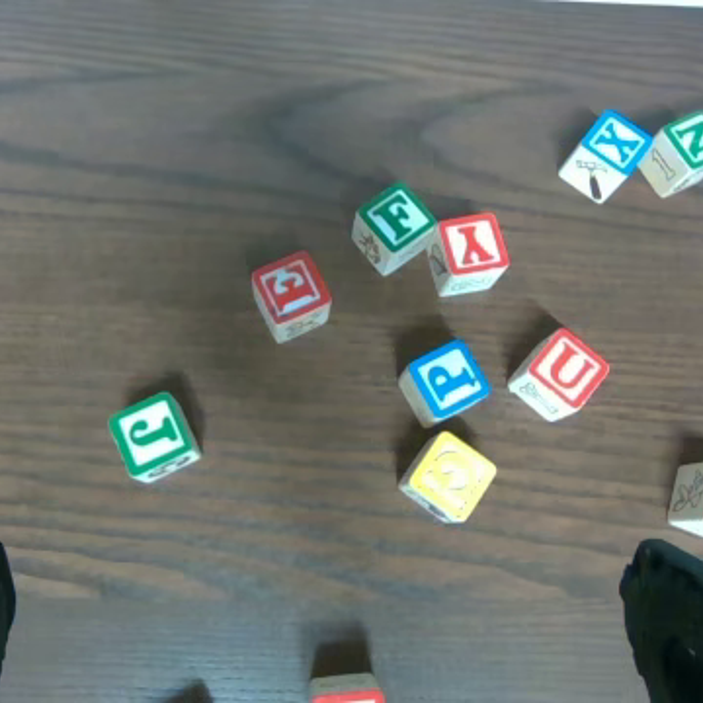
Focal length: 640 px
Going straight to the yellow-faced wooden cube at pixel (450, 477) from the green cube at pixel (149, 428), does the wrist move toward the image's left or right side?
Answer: right
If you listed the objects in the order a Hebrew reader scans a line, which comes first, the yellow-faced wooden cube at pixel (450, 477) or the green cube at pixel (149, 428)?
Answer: the yellow-faced wooden cube
